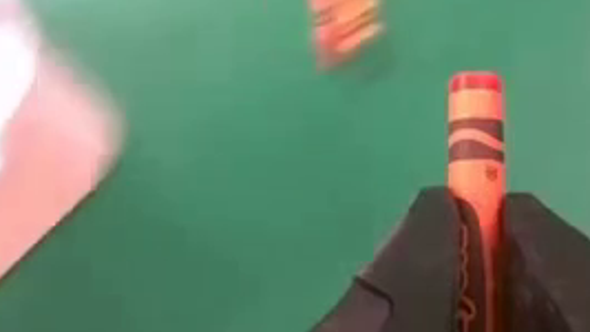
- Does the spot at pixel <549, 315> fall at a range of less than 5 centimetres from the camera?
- No.
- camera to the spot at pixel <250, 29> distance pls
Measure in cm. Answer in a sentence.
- The distance from the camera to the spot at pixel <250, 29> is 30.0 centimetres.
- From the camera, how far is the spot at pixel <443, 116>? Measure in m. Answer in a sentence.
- The spot at pixel <443, 116> sits 0.272 metres from the camera.
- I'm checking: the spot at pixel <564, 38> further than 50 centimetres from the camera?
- No.
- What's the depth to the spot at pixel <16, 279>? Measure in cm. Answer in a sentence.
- From the lens, the spot at pixel <16, 279> is about 29.8 centimetres away.
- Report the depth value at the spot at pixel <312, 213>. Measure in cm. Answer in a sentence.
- The spot at pixel <312, 213> has a depth from the camera of 27.6 centimetres.
